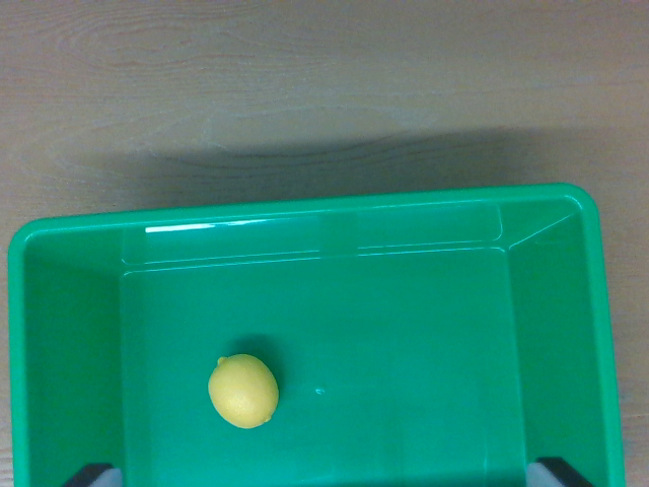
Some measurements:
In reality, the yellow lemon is 5.8 cm wide.
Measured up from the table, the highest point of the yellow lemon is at 6.2 cm.
